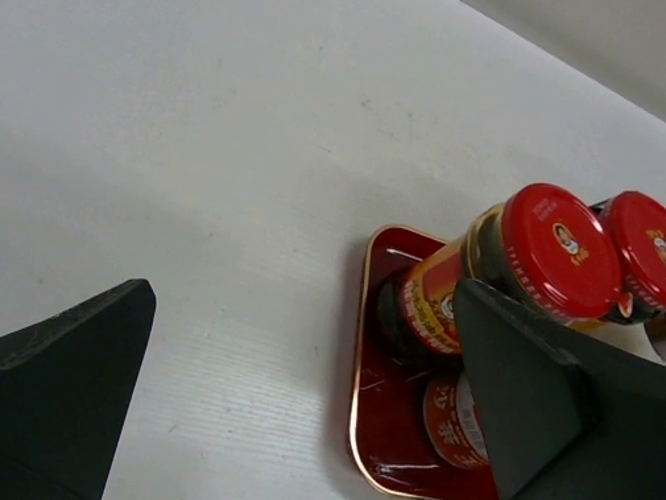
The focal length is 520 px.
Pixel (234, 227) nearer to the lens than pixel (467, 11)?
Yes
What's the z-distance of pixel (314, 209) from the camera?
351 millimetres
Roughly how far is pixel (314, 209) from pixel (243, 162) in the actual scene?
57 millimetres
Which is farther out, pixel (321, 247) or pixel (628, 463)?
Pixel (321, 247)
